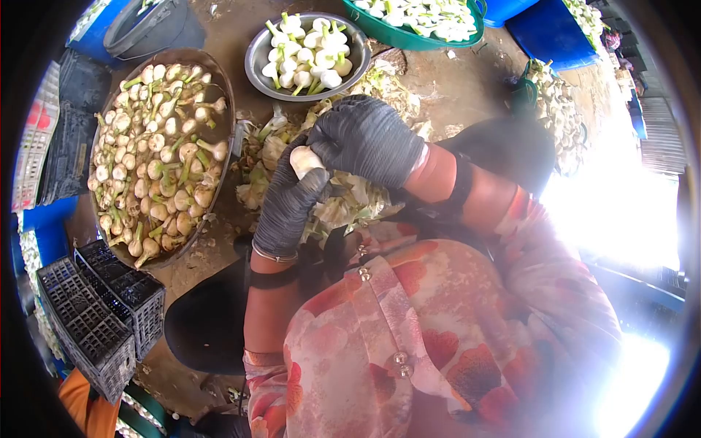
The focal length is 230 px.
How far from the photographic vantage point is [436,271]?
0.19 metres

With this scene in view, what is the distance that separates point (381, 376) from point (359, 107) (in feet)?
0.81

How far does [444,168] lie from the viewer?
22.6cm

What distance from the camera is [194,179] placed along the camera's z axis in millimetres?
445

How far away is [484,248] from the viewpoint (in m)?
0.24

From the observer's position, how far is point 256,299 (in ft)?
0.90

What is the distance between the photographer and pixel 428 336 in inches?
6.13

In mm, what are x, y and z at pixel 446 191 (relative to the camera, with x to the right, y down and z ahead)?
(102, -35, 227)

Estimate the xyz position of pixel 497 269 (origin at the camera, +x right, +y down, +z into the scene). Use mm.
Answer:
(162, 52, 208)

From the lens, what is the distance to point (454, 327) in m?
0.15

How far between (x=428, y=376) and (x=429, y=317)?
0.183 feet

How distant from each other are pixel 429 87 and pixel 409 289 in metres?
0.72

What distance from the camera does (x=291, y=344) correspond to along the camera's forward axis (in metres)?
0.20

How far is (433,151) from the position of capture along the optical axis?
0.757 ft

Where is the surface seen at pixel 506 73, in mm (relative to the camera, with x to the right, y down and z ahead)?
(707, -685, 665)

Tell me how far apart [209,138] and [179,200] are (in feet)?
0.58

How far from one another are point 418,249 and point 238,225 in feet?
1.93
